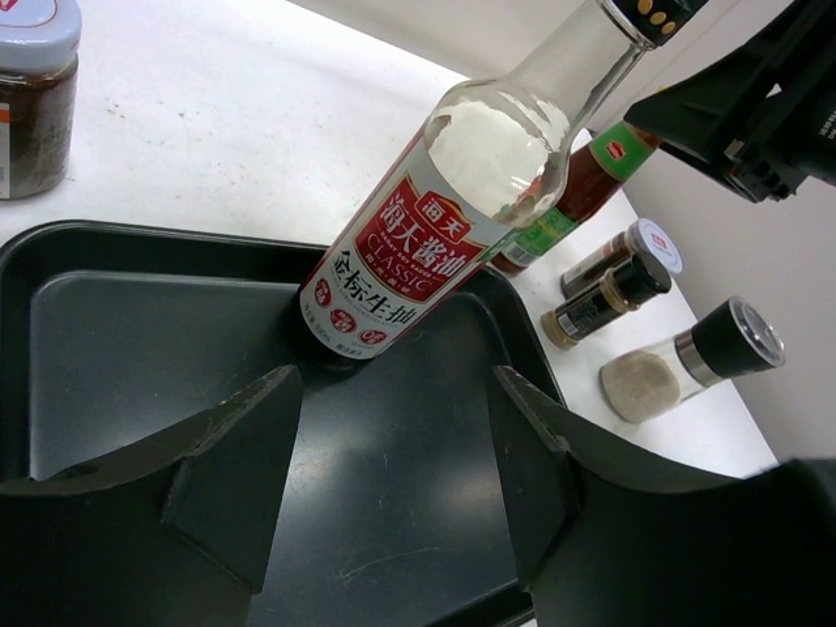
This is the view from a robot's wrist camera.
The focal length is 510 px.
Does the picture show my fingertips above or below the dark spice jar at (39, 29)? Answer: The fingertips appear below the dark spice jar at (39, 29) in the picture.
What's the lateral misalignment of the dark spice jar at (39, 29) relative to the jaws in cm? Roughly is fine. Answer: Estimate: 14 centimeters left.
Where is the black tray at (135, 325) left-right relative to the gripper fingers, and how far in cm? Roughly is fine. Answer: Roughly 13 centimeters left.
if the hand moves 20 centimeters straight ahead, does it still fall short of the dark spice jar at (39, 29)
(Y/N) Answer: N
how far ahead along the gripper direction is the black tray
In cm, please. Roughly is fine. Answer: That'd be 8 centimeters.
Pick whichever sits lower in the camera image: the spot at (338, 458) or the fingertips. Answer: The spot at (338, 458) is lower in the camera image.
